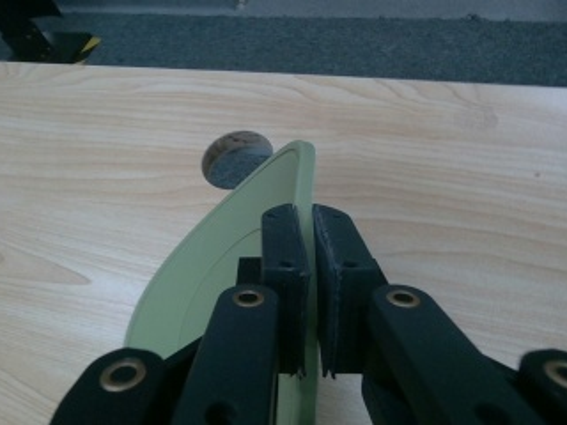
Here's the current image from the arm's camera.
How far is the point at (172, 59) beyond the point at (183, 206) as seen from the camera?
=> roughly 1.065 m
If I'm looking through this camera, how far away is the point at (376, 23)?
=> roughly 1.231 m
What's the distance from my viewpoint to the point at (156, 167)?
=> roughly 0.267 m
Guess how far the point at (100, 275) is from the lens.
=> roughly 0.229 m
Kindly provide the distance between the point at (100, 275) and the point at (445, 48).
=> roughly 1.187 m
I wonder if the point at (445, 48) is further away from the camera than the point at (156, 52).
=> no
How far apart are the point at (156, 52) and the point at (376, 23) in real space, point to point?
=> roughly 0.756 m
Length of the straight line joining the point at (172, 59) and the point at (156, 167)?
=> roughly 1.194 m
